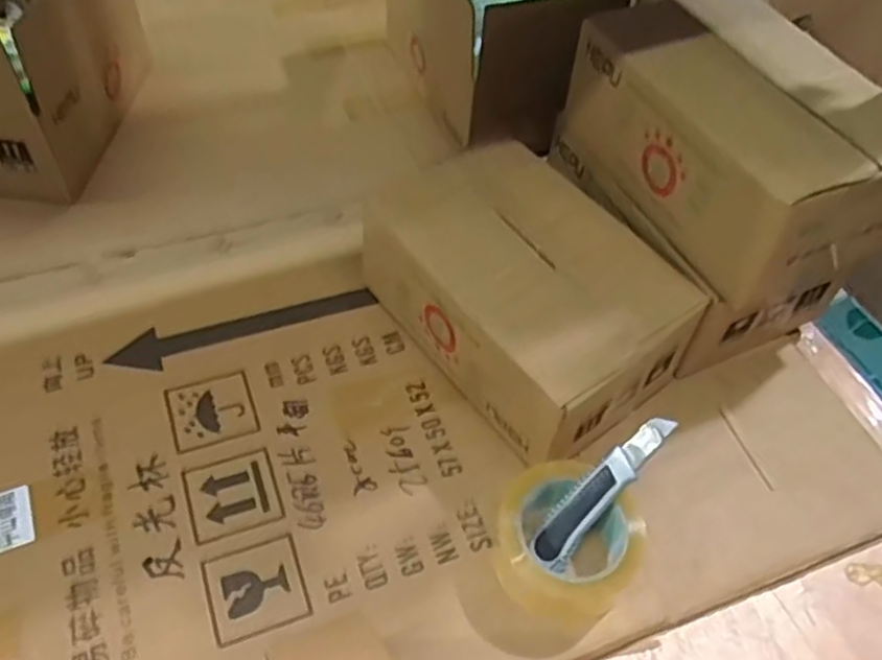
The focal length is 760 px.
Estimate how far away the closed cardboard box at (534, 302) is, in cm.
67.9
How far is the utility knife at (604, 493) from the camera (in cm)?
57.0
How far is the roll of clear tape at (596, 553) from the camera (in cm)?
57.7
